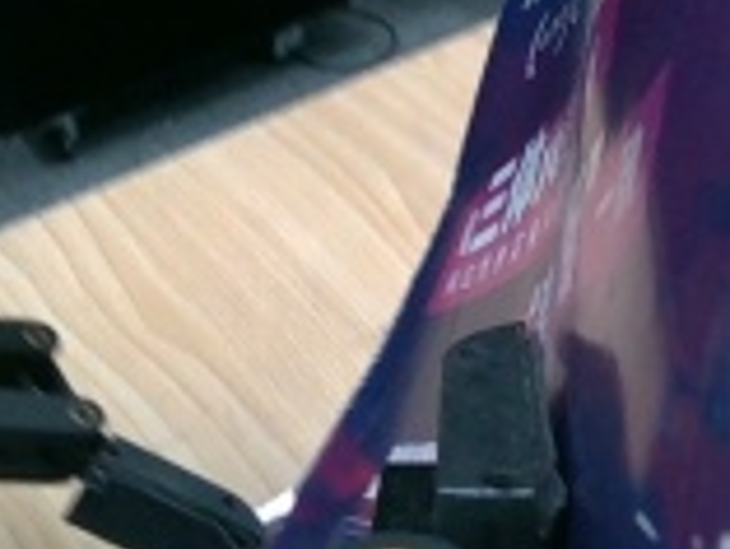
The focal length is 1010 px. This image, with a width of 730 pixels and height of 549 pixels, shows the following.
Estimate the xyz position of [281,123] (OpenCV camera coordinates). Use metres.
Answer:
(-0.034, -0.065, 0.453)

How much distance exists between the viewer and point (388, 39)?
5.892 ft

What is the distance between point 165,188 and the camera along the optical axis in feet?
1.40

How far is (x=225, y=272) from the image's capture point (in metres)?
0.38

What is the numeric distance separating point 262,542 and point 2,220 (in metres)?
1.37

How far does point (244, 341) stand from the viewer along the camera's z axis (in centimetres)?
34.7

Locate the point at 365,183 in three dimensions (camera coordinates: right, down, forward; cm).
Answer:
(0.2, -3.6, 40.9)

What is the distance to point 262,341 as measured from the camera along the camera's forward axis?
34.5 centimetres

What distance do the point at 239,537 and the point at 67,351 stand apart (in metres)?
0.15

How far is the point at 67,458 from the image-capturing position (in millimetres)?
216

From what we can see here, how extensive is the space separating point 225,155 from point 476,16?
1.44 m

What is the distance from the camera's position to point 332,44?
180.1 centimetres

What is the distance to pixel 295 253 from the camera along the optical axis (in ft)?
1.25

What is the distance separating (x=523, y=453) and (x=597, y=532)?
11 millimetres

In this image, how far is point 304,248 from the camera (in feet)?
1.25

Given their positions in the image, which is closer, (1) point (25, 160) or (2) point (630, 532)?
(2) point (630, 532)

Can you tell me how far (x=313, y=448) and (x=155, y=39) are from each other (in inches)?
49.28

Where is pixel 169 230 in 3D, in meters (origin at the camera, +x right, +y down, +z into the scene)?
(-0.073, -0.016, 0.403)

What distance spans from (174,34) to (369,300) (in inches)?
47.58
